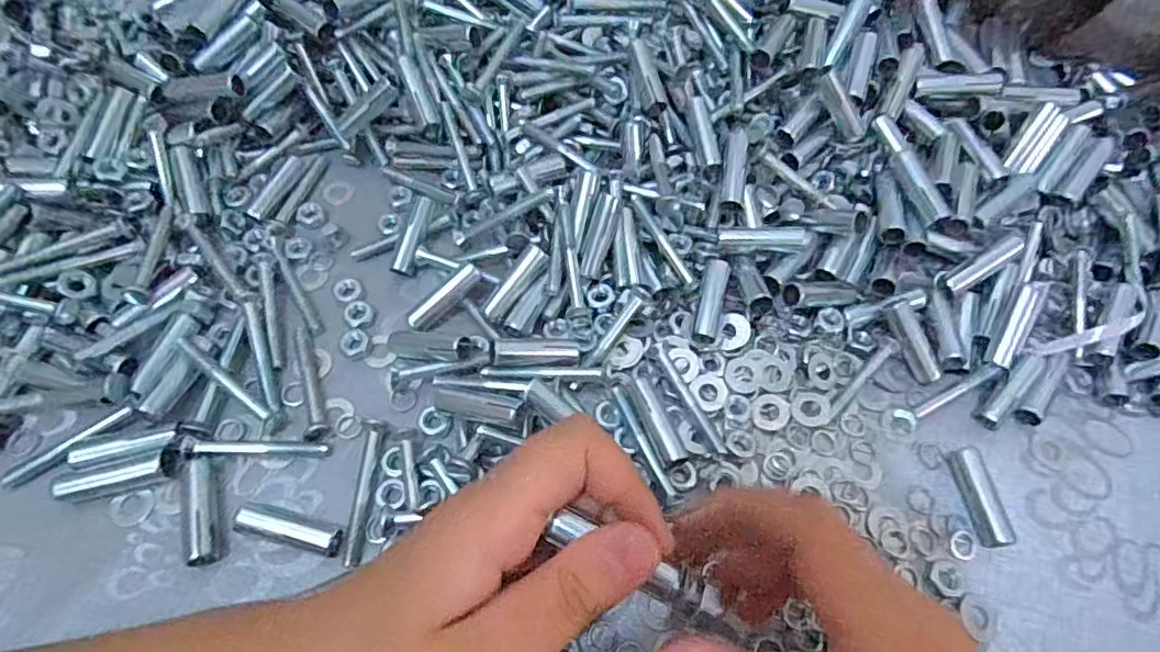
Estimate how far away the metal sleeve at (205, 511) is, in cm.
23.7
